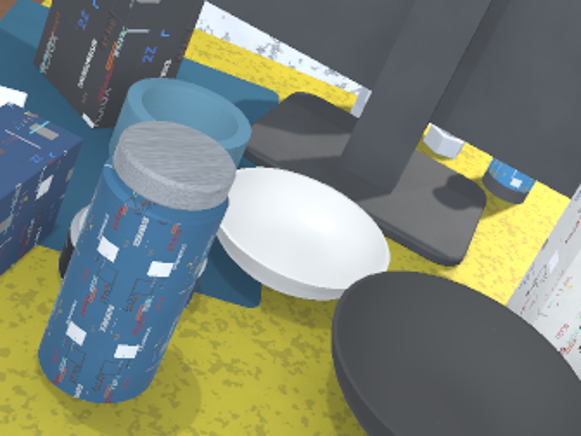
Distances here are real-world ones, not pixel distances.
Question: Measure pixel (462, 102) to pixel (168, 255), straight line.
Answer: 0.397m.

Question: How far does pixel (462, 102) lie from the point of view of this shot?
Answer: 0.771m.

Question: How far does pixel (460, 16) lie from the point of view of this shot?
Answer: 0.714m.

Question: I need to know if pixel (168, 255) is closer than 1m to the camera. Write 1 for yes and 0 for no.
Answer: 1

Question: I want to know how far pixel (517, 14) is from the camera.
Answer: 0.723m.

